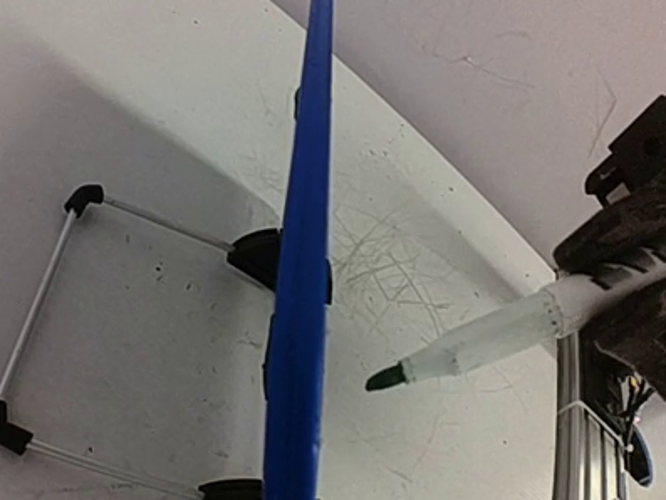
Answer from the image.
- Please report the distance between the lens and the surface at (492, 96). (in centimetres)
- 70.8 centimetres
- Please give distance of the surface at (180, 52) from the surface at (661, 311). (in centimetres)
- 47.4 centimetres
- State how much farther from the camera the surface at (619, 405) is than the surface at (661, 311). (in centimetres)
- 48.9 centimetres
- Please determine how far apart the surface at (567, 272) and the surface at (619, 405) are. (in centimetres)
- 58.2 centimetres
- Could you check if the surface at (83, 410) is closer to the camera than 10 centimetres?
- no
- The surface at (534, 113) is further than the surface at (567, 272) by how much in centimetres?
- 60.1 centimetres
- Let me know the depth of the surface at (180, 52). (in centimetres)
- 47.9 centimetres
